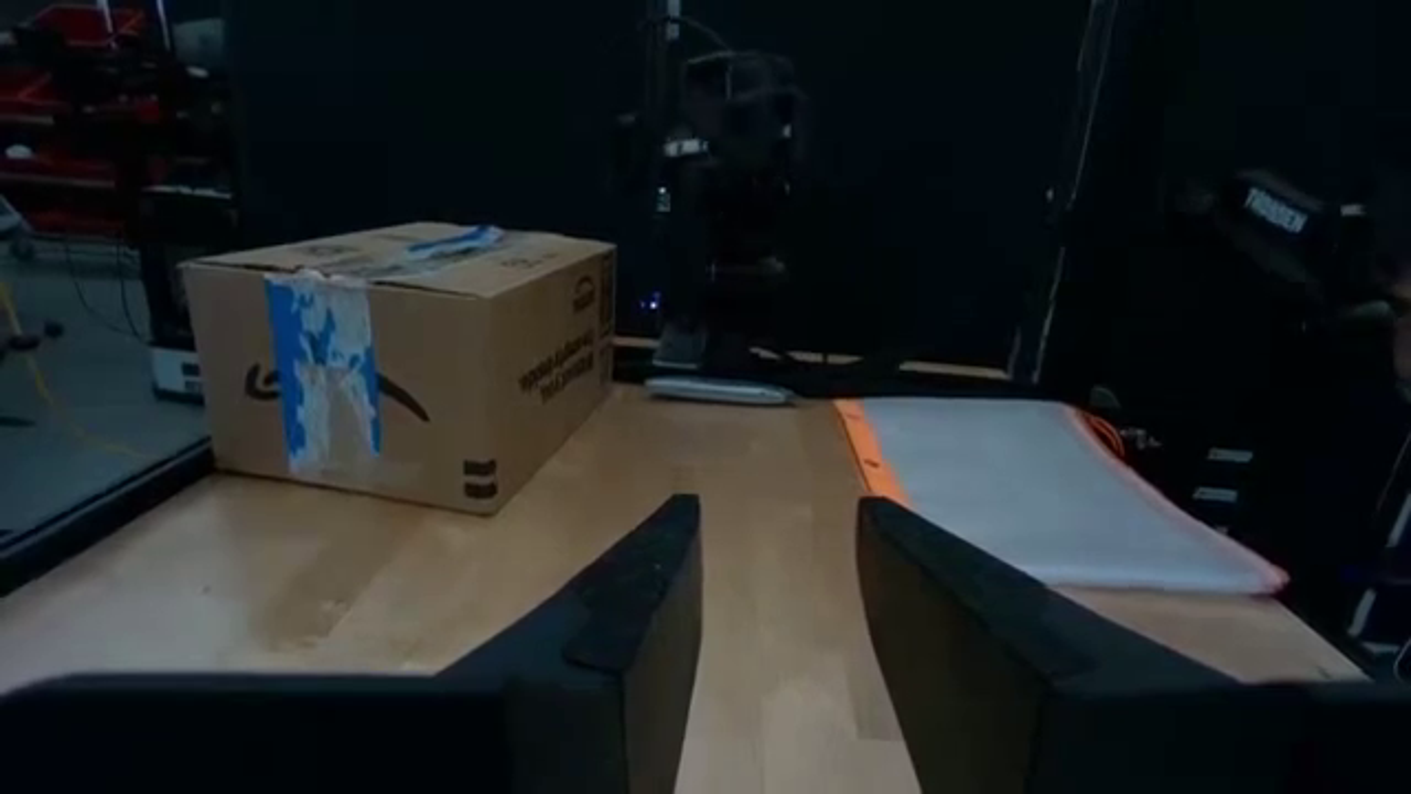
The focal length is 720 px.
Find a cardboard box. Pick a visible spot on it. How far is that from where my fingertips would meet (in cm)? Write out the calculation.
Where the fingertips would meet: pixel (777, 529), depth ≈ 11.0 cm
Cardboard box: pixel (404, 342), depth ≈ 43.8 cm
Forward = object depth - fingertip depth = 43.8 - 11.0 = 32.8 cm
Right of the fingertips ≈ -19.9 cm
Down from the fingertips ≈ -5.7 cm
Straight-line distance = √(forward² + right² + down²) = √(32.8² + (-19.9)² + (-5.7)²) = 38.8 cm
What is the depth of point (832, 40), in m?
0.950
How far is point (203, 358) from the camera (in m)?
0.468
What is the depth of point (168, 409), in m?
2.589
